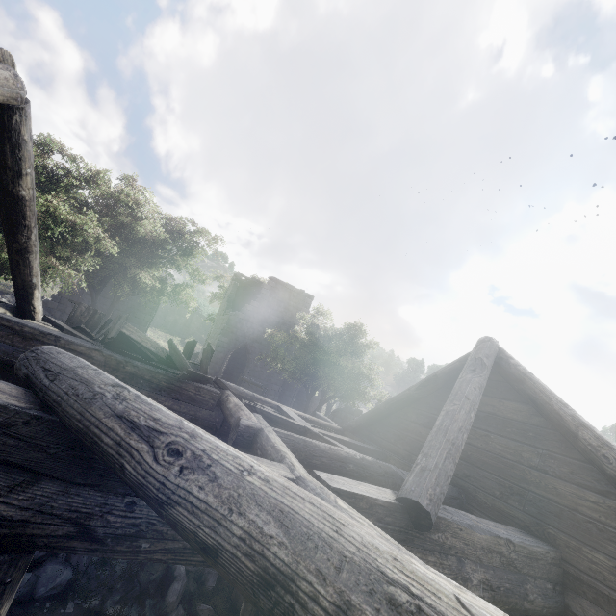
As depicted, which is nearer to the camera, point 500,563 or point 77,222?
point 500,563

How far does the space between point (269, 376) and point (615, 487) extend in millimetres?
21296

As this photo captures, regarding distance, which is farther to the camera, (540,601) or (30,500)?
(540,601)

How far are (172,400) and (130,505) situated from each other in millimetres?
4080

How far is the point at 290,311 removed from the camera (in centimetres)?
2516

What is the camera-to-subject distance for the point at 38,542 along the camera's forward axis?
212 centimetres

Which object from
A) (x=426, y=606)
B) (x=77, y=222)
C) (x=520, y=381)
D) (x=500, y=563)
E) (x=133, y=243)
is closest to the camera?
(x=426, y=606)

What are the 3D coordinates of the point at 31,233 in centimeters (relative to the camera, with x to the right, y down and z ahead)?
(-485, -131, 539)

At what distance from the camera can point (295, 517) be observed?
1.19 m

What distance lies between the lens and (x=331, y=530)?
1.15 meters

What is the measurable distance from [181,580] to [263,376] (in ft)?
58.7

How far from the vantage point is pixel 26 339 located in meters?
5.38

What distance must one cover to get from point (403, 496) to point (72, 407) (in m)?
3.31

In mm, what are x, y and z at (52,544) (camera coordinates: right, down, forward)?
(-1791, 1656, 2158)

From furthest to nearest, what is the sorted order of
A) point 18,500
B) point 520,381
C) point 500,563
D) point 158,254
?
1. point 158,254
2. point 520,381
3. point 500,563
4. point 18,500

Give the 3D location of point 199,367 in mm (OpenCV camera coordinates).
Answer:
(-2752, 1504, 7828)

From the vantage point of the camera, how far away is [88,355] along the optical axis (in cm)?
570

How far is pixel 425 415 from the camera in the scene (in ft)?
25.3

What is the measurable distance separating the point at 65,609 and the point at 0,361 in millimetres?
4292

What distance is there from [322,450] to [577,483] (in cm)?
387

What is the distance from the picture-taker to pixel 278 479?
140 centimetres

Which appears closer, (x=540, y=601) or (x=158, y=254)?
(x=540, y=601)

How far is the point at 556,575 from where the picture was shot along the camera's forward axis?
436 centimetres
